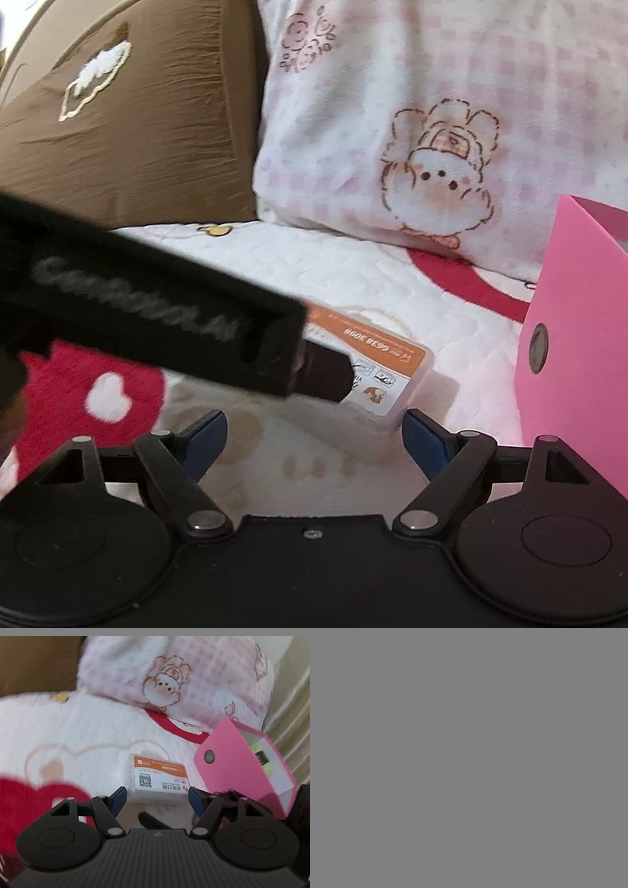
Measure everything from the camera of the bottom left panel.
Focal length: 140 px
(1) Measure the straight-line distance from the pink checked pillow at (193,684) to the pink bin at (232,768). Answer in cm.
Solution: 20.9 centimetres.
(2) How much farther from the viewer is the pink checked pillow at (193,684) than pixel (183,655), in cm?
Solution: 4.4 centimetres.
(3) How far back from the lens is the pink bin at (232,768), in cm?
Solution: 20.9 centimetres.
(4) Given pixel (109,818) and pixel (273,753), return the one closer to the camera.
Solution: Pixel (109,818).
